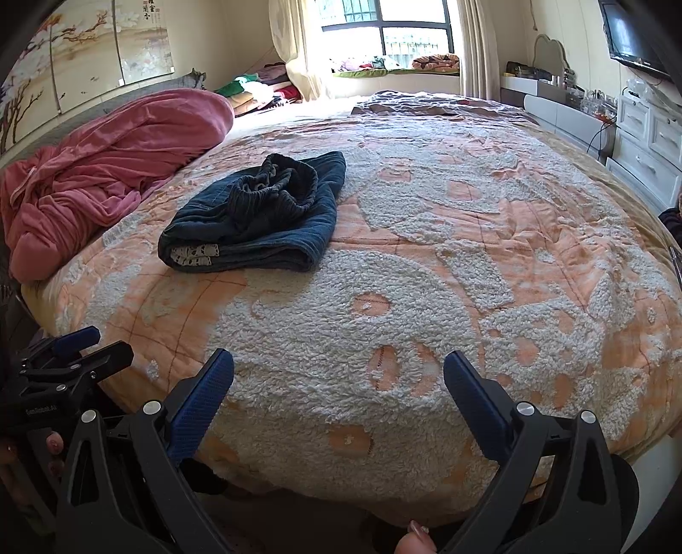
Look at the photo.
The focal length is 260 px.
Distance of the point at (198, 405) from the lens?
3.0 in, roughly.
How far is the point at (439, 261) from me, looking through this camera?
About 7.9 in from the camera.
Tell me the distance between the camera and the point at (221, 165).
About 23.6 in.
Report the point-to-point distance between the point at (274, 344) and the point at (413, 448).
It's about 4.2 in.
